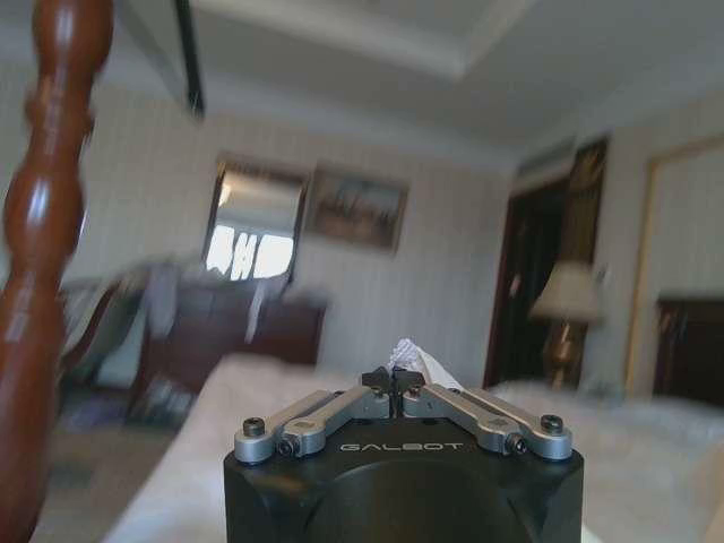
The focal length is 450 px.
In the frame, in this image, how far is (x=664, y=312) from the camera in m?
2.24

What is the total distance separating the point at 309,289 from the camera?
324.3 cm

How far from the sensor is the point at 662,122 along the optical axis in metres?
2.54

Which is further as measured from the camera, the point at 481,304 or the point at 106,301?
the point at 481,304

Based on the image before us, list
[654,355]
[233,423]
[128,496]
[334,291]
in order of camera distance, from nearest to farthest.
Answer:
1. [233,423]
2. [128,496]
3. [654,355]
4. [334,291]

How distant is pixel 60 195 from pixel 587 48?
2.80 m

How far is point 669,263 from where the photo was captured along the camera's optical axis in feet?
7.67

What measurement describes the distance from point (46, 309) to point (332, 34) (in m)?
2.67

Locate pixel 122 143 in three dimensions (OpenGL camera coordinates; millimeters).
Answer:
(-1826, 1013, -3343)

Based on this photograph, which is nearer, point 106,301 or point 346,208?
point 106,301

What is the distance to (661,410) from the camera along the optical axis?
1.85 metres

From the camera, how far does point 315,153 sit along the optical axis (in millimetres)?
3688

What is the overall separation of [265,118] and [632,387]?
3.18m

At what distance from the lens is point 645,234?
2.51 metres

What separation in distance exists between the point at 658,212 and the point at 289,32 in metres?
2.41

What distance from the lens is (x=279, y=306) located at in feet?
10.21

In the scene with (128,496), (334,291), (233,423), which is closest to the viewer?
(233,423)

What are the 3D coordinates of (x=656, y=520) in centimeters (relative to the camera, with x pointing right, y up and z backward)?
(50.7, -42.4, -76.8)

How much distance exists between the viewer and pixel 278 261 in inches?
140.14

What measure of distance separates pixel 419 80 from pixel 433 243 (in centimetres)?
137.4

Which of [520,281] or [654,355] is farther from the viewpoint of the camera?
[520,281]

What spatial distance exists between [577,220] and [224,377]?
104.10 inches

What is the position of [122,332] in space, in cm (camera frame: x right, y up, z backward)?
(-170.6, -38.9, -312.7)
